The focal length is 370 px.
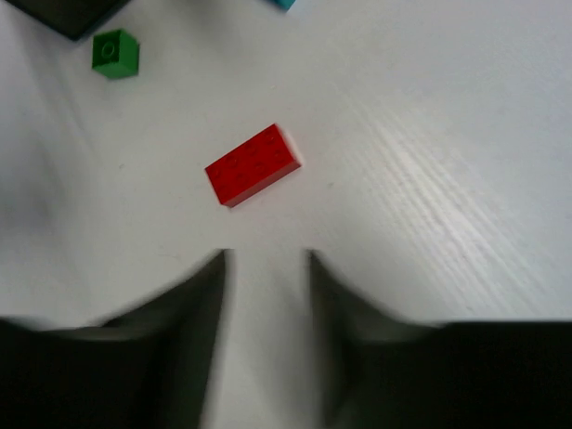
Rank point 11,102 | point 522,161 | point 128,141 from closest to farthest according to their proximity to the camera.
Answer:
point 522,161 < point 128,141 < point 11,102

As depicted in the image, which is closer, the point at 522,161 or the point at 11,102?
the point at 522,161

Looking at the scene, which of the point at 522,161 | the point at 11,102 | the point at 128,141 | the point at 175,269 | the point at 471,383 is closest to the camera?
the point at 471,383

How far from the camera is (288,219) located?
0.873ft

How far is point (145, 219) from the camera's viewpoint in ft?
1.006

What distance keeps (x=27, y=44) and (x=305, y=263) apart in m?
0.374

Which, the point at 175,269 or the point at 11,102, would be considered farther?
the point at 11,102

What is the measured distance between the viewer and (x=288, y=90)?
27.6 cm

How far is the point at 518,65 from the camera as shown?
22.8cm

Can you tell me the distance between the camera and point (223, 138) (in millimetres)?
290

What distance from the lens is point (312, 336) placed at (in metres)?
0.253

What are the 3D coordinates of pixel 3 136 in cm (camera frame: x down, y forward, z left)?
(-8.2, 37.5, 29.6)

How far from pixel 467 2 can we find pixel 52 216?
0.385 meters

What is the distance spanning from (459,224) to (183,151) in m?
0.215

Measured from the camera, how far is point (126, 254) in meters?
0.309

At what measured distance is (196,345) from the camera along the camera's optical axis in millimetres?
93

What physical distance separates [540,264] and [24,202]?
0.436m

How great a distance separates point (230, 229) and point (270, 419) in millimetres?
140

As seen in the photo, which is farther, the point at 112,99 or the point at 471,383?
the point at 112,99

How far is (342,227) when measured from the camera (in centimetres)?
25.3

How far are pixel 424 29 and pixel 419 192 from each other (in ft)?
0.370

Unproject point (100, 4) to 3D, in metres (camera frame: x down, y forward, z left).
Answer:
(-0.190, 0.325, 0.167)

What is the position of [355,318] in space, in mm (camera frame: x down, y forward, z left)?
(23, 80, -15)
